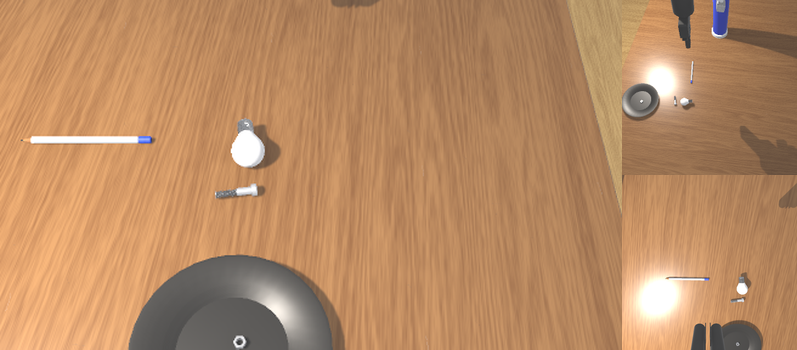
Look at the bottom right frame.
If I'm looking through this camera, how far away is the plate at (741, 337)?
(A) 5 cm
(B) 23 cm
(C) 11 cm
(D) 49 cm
(D) 49 cm

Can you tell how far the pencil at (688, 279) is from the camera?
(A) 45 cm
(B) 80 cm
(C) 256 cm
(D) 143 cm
(A) 45 cm

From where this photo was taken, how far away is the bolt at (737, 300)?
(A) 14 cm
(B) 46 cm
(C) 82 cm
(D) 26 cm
(B) 46 cm

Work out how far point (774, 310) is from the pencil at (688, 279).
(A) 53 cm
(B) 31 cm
(B) 31 cm

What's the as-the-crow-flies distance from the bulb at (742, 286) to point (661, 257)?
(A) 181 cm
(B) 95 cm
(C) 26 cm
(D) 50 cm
(C) 26 cm

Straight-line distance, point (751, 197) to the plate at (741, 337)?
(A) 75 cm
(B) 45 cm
(B) 45 cm

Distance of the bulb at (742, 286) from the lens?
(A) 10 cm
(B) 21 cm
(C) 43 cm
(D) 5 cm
(C) 43 cm

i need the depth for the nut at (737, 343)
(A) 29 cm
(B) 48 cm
(B) 48 cm

